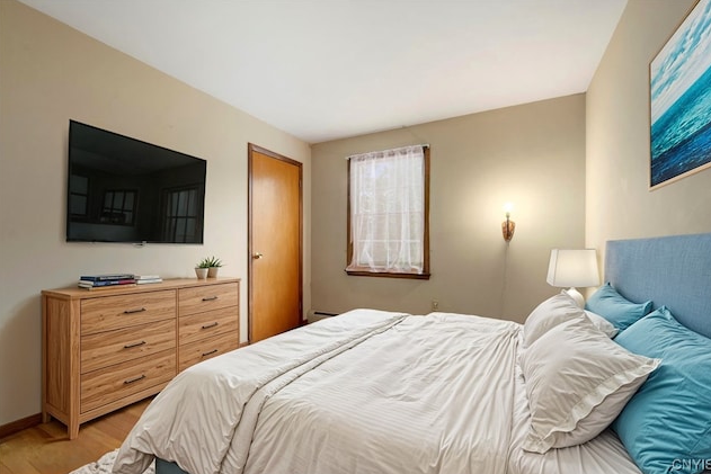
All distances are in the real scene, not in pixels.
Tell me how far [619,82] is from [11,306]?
4.20 meters

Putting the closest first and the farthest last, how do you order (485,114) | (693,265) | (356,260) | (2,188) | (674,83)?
(693,265), (674,83), (2,188), (485,114), (356,260)

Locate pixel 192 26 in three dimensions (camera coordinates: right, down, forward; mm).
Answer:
(-1158, -1495, 2245)

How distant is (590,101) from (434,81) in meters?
1.45

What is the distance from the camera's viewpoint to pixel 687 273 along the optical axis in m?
1.19

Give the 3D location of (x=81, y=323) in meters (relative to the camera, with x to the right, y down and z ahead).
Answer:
(-1.67, 0.53, 1.93)

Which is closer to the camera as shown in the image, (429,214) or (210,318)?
(210,318)

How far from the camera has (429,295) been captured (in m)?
3.80

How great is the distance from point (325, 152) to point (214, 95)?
170 centimetres

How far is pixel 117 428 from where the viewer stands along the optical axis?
6.67 ft

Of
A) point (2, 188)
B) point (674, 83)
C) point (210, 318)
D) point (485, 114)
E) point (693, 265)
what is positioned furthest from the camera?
point (485, 114)

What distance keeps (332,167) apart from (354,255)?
1308 mm

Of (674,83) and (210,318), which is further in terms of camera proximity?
(210,318)

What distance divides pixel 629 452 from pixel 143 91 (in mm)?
3636

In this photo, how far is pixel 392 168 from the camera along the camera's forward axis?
13.3 ft

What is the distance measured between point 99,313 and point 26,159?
43.4 inches

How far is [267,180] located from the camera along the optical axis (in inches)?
156

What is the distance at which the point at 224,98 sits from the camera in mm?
3324

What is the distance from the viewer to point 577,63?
8.67 ft

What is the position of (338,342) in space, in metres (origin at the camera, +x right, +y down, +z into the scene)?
(-0.09, 0.59, 1.75)

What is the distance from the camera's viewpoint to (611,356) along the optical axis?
3.23ft

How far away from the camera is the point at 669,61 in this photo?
142 cm

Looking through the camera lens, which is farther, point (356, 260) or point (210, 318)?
point (356, 260)
